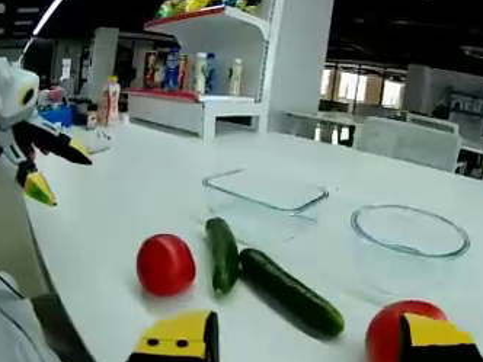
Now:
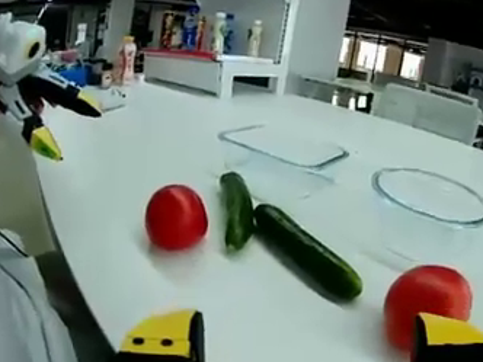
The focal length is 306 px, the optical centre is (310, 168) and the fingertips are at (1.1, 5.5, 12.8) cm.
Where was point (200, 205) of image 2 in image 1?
[187, 253]
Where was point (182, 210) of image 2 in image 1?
[171, 258]
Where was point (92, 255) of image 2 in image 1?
[87, 298]
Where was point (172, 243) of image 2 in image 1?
[163, 290]
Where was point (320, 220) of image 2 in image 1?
[303, 262]
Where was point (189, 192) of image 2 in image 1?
[177, 240]
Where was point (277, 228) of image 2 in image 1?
[261, 272]
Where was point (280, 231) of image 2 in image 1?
[264, 275]
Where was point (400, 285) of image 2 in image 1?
[380, 319]
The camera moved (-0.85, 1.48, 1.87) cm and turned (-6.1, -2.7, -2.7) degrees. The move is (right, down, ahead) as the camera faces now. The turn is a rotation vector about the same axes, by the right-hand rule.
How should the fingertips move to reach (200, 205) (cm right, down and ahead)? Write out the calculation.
In image 1: (187, 253)
Lens distortion: too large to triangulate
Depth by eye: about 29.6 cm
Right of the camera: about -11.3 cm
Down from the camera: about 3.8 cm
From the fingertips = (right, down, depth) - fingertips = (-11.3, 3.8, 29.6) - (1.1, 5.5, 12.8) = (-12.4, -1.7, 16.8) cm
Between the fingers? no
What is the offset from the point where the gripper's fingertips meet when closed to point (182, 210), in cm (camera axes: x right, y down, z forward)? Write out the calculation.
In image 1: (171, 258)
Lens distortion: too large to triangulate
Depth by eye: about 27.4 cm
Right of the camera: about -12.4 cm
Down from the camera: about 4.0 cm
From the fingertips = (right, down, depth) - fingertips = (-12.4, 4.0, 27.4) - (1.1, 5.5, 12.8) = (-13.5, -1.5, 14.6) cm
Between the fingers? no
